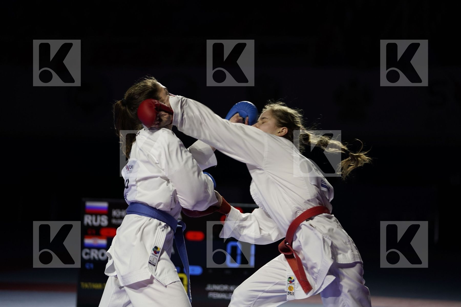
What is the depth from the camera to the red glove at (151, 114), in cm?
882.0
